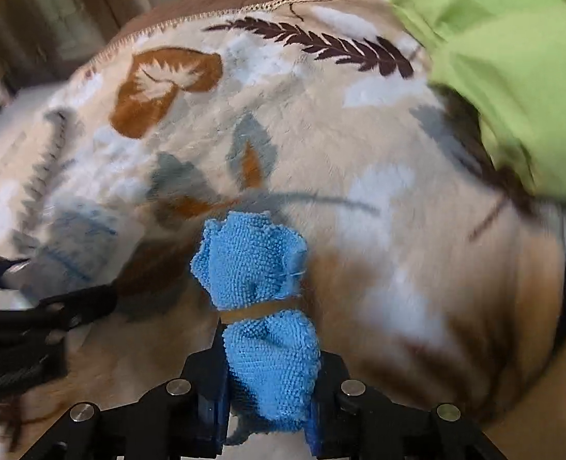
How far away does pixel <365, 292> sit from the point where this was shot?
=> 5.7 inches
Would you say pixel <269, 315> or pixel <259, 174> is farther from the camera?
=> Pixel <259, 174>
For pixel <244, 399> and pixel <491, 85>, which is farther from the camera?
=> Pixel <491, 85>
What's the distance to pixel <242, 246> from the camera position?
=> 3.6 inches
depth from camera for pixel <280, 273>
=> 3.6 inches
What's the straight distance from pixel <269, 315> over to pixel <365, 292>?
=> 2.7 inches
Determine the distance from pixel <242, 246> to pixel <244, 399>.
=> 1.8 inches
